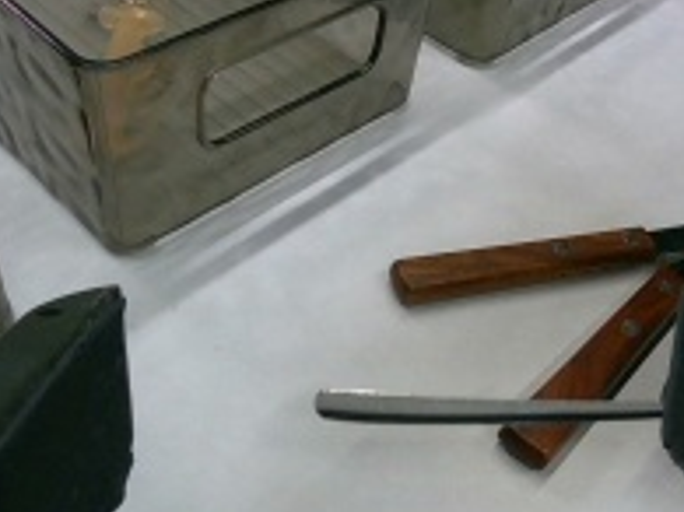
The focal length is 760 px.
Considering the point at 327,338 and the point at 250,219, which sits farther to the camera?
the point at 250,219

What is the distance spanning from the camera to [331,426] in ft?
0.73

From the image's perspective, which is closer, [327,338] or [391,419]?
[391,419]

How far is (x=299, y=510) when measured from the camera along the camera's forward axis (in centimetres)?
20.4

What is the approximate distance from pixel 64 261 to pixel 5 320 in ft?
0.11

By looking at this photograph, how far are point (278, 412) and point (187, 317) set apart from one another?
0.04m

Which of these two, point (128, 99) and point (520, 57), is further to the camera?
point (520, 57)

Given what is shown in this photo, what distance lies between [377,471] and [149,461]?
64 mm

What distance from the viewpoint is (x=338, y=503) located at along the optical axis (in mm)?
207

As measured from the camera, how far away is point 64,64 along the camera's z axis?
0.21 m

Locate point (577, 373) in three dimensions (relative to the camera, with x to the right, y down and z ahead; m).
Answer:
(0.072, 0.036, 0.233)

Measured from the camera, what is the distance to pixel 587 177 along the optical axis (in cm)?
31.3

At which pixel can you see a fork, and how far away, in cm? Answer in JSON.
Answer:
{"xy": [577, 257], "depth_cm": 26.6}

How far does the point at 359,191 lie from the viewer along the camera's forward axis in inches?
11.52

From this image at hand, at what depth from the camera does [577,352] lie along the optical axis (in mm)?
241

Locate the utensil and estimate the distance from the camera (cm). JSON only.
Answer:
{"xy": [475, 405], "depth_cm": 22.0}

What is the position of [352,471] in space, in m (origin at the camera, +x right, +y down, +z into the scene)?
(0.003, 0.061, 0.213)

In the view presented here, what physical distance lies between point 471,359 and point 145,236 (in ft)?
0.38

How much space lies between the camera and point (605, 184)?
1.023 feet
